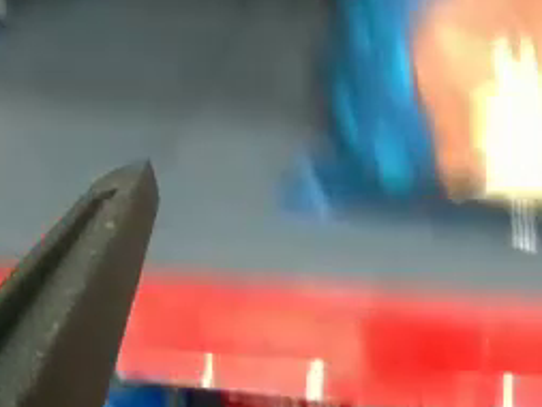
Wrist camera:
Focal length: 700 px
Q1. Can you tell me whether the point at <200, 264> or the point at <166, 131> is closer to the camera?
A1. point at <200, 264>

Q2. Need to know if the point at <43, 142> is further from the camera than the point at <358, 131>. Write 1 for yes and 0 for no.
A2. 1

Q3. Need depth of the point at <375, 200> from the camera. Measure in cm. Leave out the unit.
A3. 31.0

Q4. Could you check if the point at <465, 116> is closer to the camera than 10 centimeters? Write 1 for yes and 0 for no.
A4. 0

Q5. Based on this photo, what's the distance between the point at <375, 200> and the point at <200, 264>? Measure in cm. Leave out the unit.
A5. 8.1

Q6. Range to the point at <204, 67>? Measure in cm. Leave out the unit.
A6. 43.7

